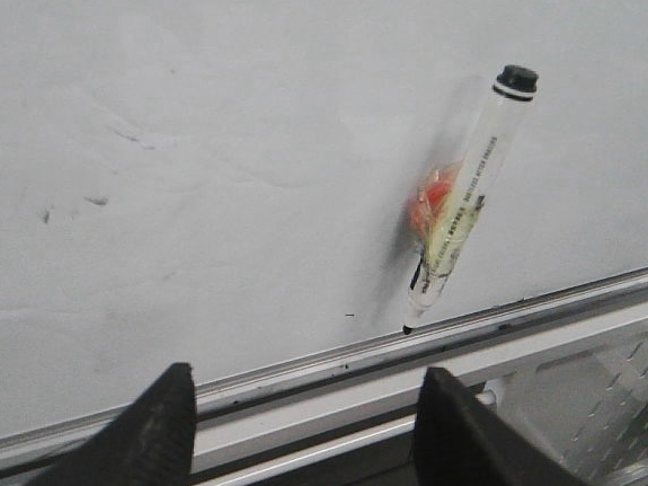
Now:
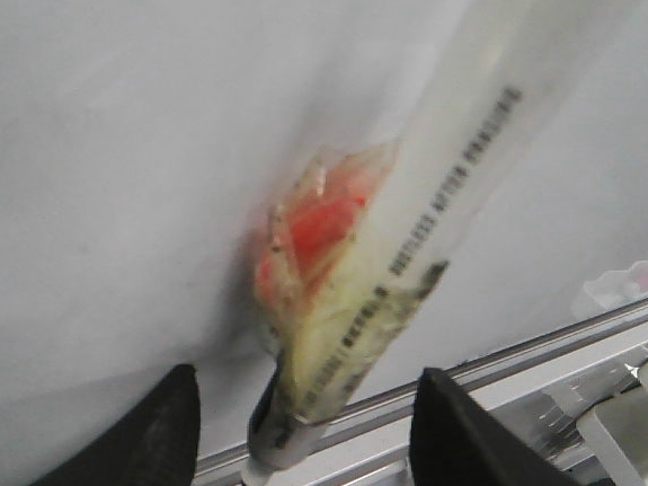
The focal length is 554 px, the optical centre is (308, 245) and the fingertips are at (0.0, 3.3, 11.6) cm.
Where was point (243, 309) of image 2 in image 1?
[405, 237]
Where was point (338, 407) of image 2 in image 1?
[448, 266]
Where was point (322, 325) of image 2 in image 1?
[440, 228]
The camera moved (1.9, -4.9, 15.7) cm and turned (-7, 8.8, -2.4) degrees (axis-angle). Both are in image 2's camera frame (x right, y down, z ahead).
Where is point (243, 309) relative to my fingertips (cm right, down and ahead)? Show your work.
Same point in image 1: (405, 237)
Lens distortion: small
Corrected for the turn = (405, 237) rotated by (7, -8.8, 2.4) degrees = (321, 172)
Shift in y = 172 − 309 = -137 px
Pixels from centre = 172 − 245 = -73 px
Depth = (focal length × move down − pixels from centre × move ahead) ÷ shift = (554 × (-4.9) − (-73) × 15.7) ÷ (-137) = (-2714.6 − (-1146.1)) ÷ (-137) = -1568.5 ÷ (-137) = 11.4 cm
Right of the camera = (x − centre x) × depth ÷ focal length = (243 − 308) × 11.4 ÷ 554 = -1.3 cm
Down from the camera = (y − centre y) × depth ÷ focal length = (309 − 245) × 11.4 ÷ 554 = 1.3 cm
From the fingertips = (right, down, depth) − fingertips = (-1.3, 1.3, 11.4) − (0.0, 3.3, 11.6) = (-1.3, -2.0, -0.2) cm
Between the fingers? no
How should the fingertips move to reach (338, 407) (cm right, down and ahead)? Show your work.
Same point in image 1: (448, 266)
Lens distortion: small
Corrected for the turn = (448, 266) rotated by (7, -8.8, 2.4) degrees = (361, 202)
Shift in y = 202 − 407 = -205 px
Pixels from centre = 202 − 245 = -43 px
Depth = (focal length × move down − pixels from centre × move ahead) ÷ shift = (554 × (-4.9) − (-43) × 15.7) ÷ (-205) = (-2714.6 − (-675.1)) ÷ (-205) = -2039.5 ÷ (-205) = 9.9 cm
Right of the camera = (x − centre x) × depth ÷ focal length = (338 − 308) × 9.9 ÷ 554 = 0.5 cm
Down from the camera = (y − centre y) × depth ÷ focal length = (407 − 245) × 9.9 ÷ 554 = 2.9 cm
From the fingertips = (right, down, depth) − fingertips = (0.5, 2.9, 9.9) − (0.0, 3.3, 11.6) = (0.5, -0.4, -1.7) cm
Between the fingers? yes
